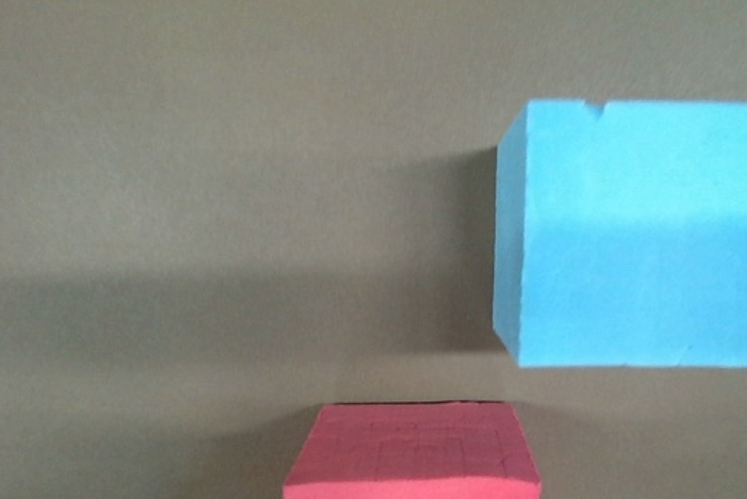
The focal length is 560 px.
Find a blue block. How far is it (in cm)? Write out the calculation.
Pixel: (644, 208)
Endpoints: (642, 365), (645, 102)
Apparent size = sqrt((645 - 642)^2 + (365 - 102)^2) = 263 px
True size: about 5.9 cm
Depth = focal length * true size / apparent size = 560 * 5.9 / 263 = 12.6 cm
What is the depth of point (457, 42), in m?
0.17
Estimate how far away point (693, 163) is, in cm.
12.4
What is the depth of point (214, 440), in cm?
18.5
